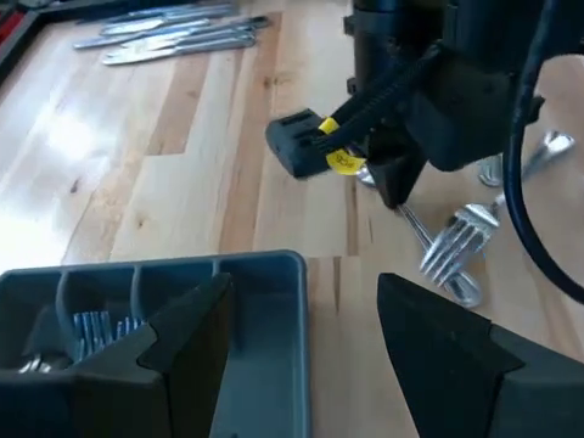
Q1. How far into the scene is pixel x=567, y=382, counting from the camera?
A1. 4.9 centimetres

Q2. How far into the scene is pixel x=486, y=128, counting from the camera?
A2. 20.0 centimetres

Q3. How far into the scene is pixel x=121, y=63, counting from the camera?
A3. 52.8 centimetres

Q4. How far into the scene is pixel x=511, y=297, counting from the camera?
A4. 27.7 centimetres

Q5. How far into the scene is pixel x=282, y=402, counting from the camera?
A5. 25.5 centimetres

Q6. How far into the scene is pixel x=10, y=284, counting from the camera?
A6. 28.6 centimetres

